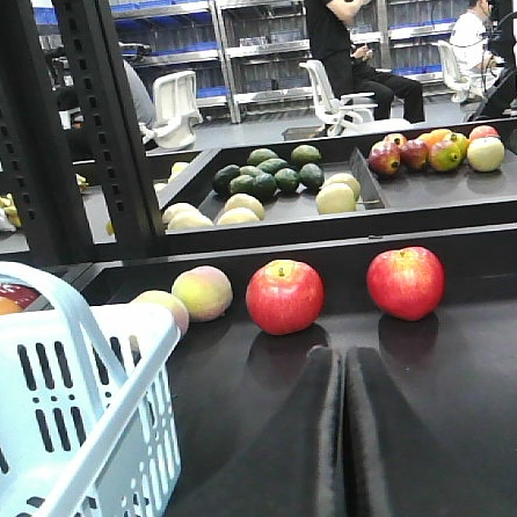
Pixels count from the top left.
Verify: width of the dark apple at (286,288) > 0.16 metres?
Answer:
no
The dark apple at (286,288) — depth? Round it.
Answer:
0.69 metres
